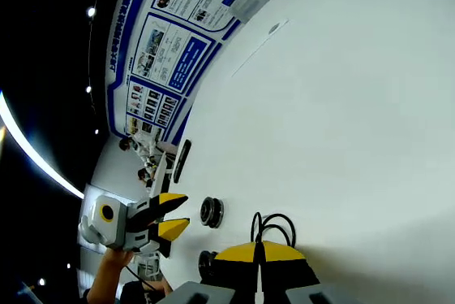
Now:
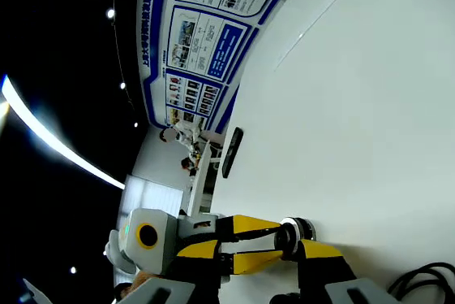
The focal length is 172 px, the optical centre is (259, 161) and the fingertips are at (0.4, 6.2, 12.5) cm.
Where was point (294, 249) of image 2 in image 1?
[207, 218]
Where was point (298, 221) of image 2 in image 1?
[212, 199]
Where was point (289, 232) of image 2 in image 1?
[206, 207]
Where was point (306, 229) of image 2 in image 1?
[217, 205]
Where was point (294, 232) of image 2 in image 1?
[209, 206]
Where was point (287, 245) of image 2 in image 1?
[204, 216]
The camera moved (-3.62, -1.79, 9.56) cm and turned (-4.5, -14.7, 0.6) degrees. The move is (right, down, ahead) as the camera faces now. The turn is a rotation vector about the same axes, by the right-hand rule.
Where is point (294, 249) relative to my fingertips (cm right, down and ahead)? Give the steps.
Match in image 1: (207, 218)
Lens distortion: too large to triangulate
Depth ≈ 13.1 cm
Right of the camera ≈ 2.9 cm
Down from the camera ≈ 7.5 cm
Offset = (right, down, depth) - fingertips = (2.9, 7.5, 13.1) - (0.4, 6.2, 12.5) = (2.5, 1.3, 0.6) cm
Between the fingers? maybe
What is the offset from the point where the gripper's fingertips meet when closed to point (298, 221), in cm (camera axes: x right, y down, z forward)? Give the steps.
Match in image 1: (212, 199)
Lens distortion: too large to triangulate
Depth ≈ 14.3 cm
Right of the camera ≈ 3.4 cm
Down from the camera ≈ 5.3 cm
Offset = (right, down, depth) - fingertips = (3.4, 5.3, 14.3) - (0.4, 6.2, 12.5) = (3.0, -0.9, 1.8) cm
Between the fingers? no
